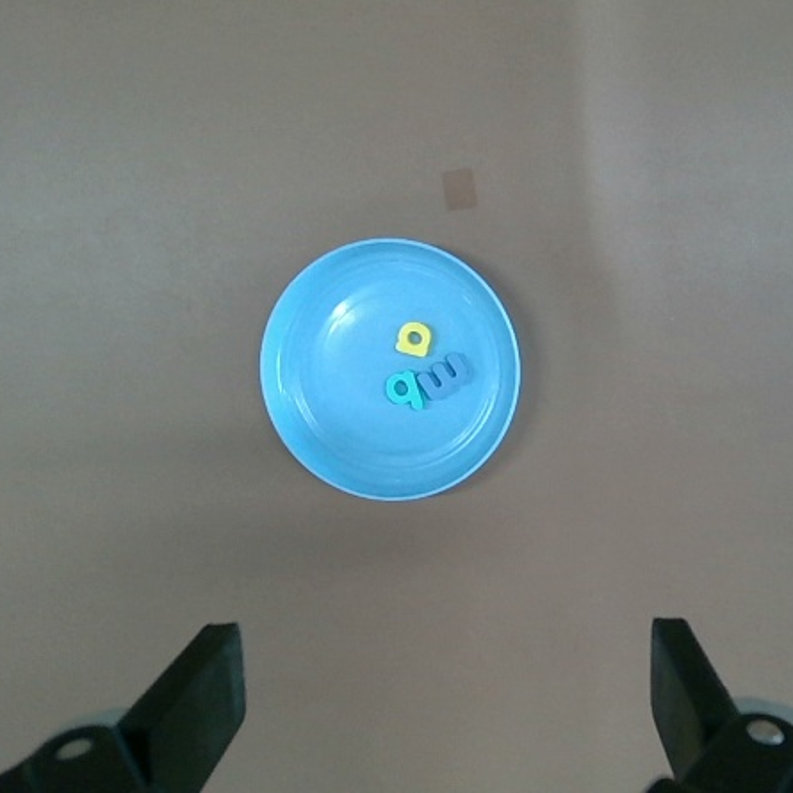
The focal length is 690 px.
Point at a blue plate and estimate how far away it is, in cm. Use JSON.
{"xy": [332, 360], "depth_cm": 54.1}
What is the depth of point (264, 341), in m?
0.523
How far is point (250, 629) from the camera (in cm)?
57.4
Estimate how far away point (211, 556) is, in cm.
57.0
